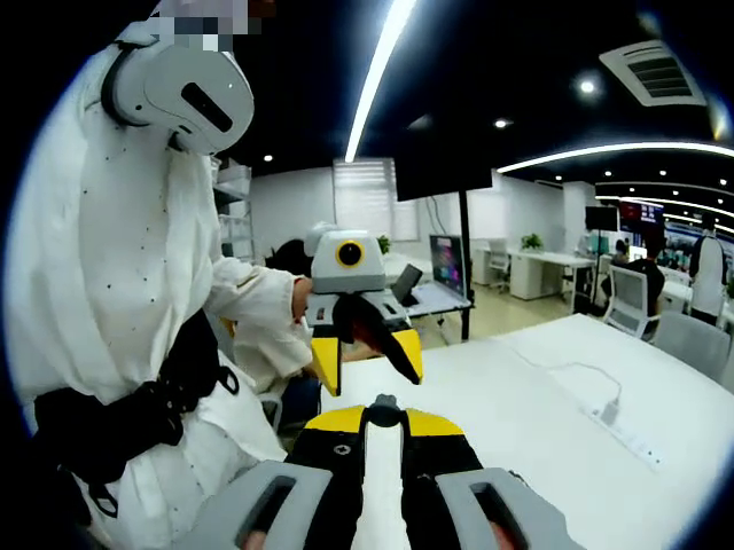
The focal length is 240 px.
### Less than 2.5 m between the lens and the point at column 384, row 127? (yes/no)
no

### Need the closer of the point at column 568, row 372 and the point at column 181, row 244 to the camera. Answer in a sentence.
It's the point at column 181, row 244.

### What distance separates the point at column 453, row 217 from the camera? Answer in a sentence.
Its depth is about 4.57 m.

### Hey, which is nearer the camera, the point at column 325, row 360 or the point at column 567, row 288? Tell me briefly.
Closer: the point at column 325, row 360

### depth of the point at column 279, row 195
Tell me briefly.
Roughly 4.02 m.

### How far does the point at column 568, row 372 sit from the point at column 279, row 195? Tell me briefly.
approx 4.72 m

